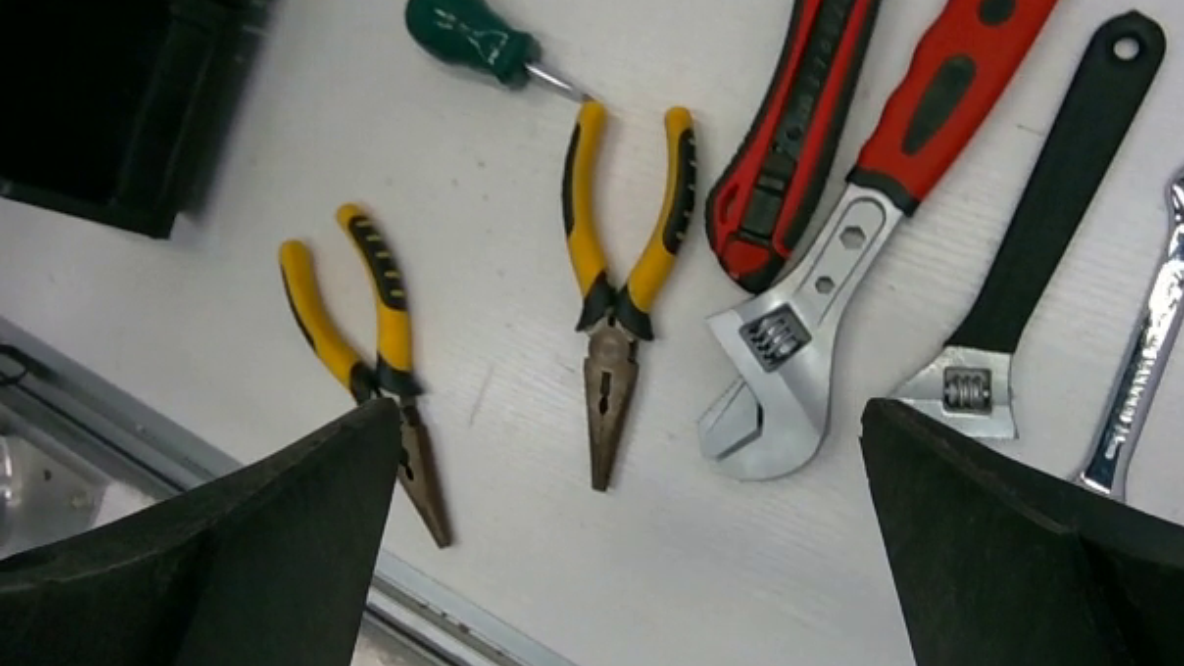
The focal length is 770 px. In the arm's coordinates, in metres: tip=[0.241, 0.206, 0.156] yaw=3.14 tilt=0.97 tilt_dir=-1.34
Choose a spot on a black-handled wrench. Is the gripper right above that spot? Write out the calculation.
Black-handled wrench: pixel (961, 388)
Going straight down, the gripper lands at: (763, 395)
Error right in the picture ≈ 0.071 m
Error up in the picture ≈ 0.002 m
Picture right, in the arm's axes = (cos(yaw), sin(yaw)) = (cos(3.14), sin(3.14)) = (-1.000, 0.002)
Picture up, in the arm's axes = (-sin(yaw), cos(yaw)) = (-0.002, -1.000)
Move = error right × picture right + error up × picture up = 0.071 × (-1.000, 0.002) + 0.002 × (-0.002, -1.000) = (-0.071, -0.002) m
New position = tip + move = (0.241, 0.206) + (-0.071, -0.002) = (0.170, 0.204) m
Distance to move = √((-0.071)² + (-0.002)²) = 0.071 m
Lined up (within 0.02 m)? 0.071 ≥ 0.02, so no
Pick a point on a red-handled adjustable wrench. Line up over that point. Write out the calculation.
Red-handled adjustable wrench: pixel (765, 428)
Going straight down, the gripper lands at: (763, 395)
Error right in the picture ≈ 0.001 m
Error up in the picture ≈ -0.012 m
Picture right, in the arm's axes = (cos(yaw), sin(yaw)) = (cos(3.14), sin(3.14)) = (-1.000, 0.002)
Picture up, in the arm's axes = (-sin(yaw), cos(yaw)) = (-0.002, -1.000)
Move = error right × picture right + error up × picture up = 0.001 × (-1.000, 0.002) + (-0.012) × (-0.002, -1.000) = (-0.001, 0.012) m
New position = tip + move = (0.241, 0.206) + (-0.001, 0.012) = (0.240, 0.218) m
Distance to move = √((-0.001)² + 0.012²) = 0.012 m
Lined up before moving (within 0.02 m)? 0.012 < 0.02, so yes
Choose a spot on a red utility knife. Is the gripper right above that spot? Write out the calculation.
Red utility knife: pixel (759, 206)
Going straight down, the gripper lands at: (763, 395)
Error right in the picture ≈ 0.002 m
Error up in the picture ≈ 0.072 m
Picture right, in the arm's axes = (cos(yaw), sin(yaw)) = (cos(3.14), sin(3.14)) = (-1.000, 0.002)
Picture up, in the arm's axes = (-sin(yaw), cos(yaw)) = (-0.002, -1.000)
Move = error right × picture right + error up × picture up = 0.002 × (-1.000, 0.002) + 0.072 × (-0.002, -1.000) = (-0.002, -0.072) m
New position = tip + move = (0.241, 0.206) + (-0.002, -0.072) = (0.239, 0.134) m
Distance to move = √((-0.002)² + (-0.072)²) = 0.072 m
Lined up (within 0.02 m)? 0.072 ≥ 0.02, so no
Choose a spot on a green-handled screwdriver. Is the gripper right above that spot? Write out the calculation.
Green-handled screwdriver: pixel (455, 26)
Going straight down, the gripper lands at: (763, 395)
Error right in the picture ≈ -0.123 m
Error up in the picture ≈ 0.158 m
Picture right, in the arm's axes = (cos(yaw), sin(yaw)) = (cos(3.14), sin(3.14)) = (-1.000, 0.002)
Picture up, in the arm's axes = (-sin(yaw), cos(yaw)) = (-0.002, -1.000)
Move = error right × picture right + error up × picture up = -0.123 × (-1.000, 0.002) + 0.158 × (-0.002, -1.000) = (0.123, -0.158) m
New position = tip + move = (0.241, 0.206) + (0.123, -0.158) = (0.364, 0.048) m
Distance to move = √(0.123² + (-0.158)²) = 0.200 m
Lined up (within 0.02 m)? 0.200 ≥ 0.02, so no
